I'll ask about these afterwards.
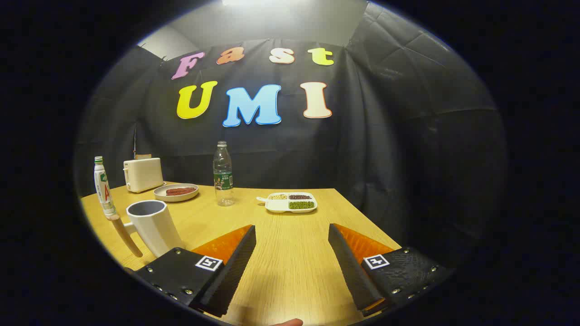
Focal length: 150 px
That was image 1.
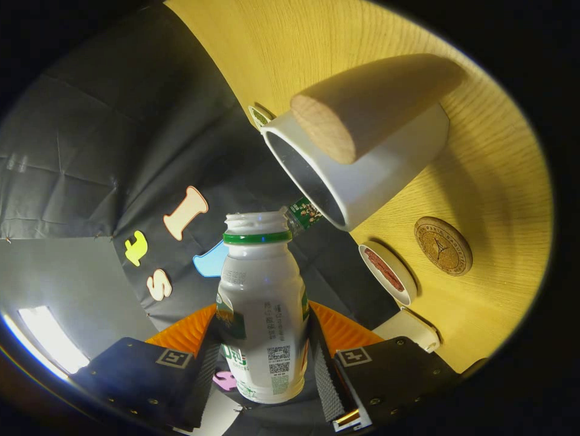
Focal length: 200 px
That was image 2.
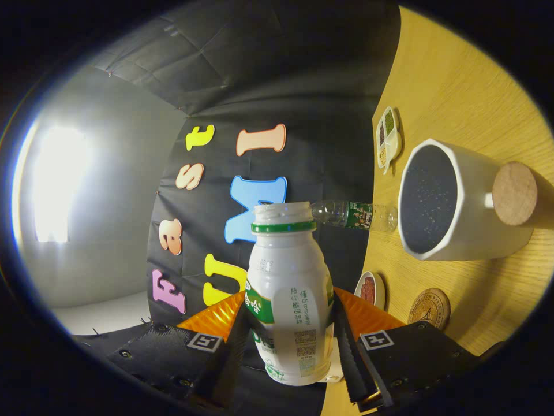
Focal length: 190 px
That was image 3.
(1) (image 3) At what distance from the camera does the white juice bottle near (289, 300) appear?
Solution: It's roughly 89 mm from the lens.
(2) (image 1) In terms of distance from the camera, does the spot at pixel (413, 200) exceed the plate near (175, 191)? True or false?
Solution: True
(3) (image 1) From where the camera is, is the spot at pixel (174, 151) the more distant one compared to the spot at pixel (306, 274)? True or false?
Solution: True
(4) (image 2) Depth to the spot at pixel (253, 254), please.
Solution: 96 mm or so.
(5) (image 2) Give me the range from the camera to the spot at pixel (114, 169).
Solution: 680 mm, roughly.
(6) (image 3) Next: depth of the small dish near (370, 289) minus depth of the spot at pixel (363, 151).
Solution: Close to -404 mm.
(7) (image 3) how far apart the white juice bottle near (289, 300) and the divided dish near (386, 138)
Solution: roughly 496 mm
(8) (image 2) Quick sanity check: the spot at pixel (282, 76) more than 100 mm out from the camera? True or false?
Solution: True
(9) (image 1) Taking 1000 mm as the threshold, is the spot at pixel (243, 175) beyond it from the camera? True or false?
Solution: False
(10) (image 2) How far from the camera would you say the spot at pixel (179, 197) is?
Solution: Close to 850 mm.
